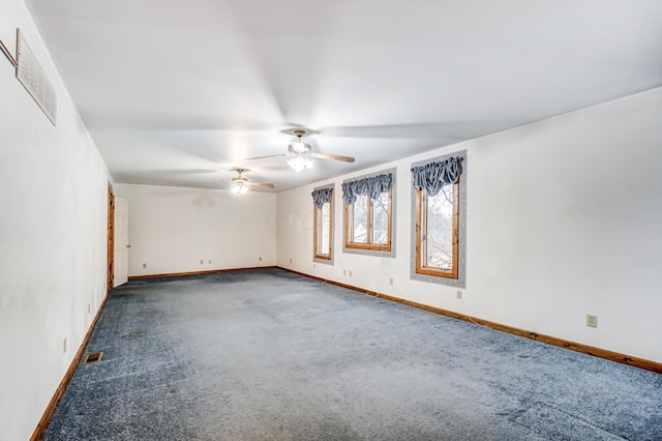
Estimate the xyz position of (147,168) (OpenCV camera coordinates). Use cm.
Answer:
(-349, -99, 632)

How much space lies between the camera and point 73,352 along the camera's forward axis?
118 inches

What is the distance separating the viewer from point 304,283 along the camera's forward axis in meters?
7.61

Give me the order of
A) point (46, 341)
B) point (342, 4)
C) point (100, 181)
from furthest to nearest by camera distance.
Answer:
1. point (100, 181)
2. point (46, 341)
3. point (342, 4)

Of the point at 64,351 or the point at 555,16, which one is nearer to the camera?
the point at 555,16

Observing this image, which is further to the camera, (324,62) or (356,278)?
(356,278)

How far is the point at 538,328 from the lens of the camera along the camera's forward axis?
3766 millimetres

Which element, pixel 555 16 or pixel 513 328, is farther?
pixel 513 328

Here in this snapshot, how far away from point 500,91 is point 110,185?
6861mm

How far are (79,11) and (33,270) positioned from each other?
1474 mm

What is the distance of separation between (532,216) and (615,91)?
1441mm

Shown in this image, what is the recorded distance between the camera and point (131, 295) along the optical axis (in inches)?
245

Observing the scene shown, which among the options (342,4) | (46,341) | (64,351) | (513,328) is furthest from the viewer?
(513,328)

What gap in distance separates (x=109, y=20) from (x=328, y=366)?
2.98 meters

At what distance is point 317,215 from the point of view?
8.45m

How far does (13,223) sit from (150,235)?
24.8ft

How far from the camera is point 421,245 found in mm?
5379

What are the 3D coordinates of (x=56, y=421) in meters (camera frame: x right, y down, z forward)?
(-1.76, 1.29, 2.13)

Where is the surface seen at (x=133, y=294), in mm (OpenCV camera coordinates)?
(-3744, 1405, 6320)

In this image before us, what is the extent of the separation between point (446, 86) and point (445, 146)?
2.21m

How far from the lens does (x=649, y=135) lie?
9.89ft

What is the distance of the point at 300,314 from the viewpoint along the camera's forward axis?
4883 millimetres

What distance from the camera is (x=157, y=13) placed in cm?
186
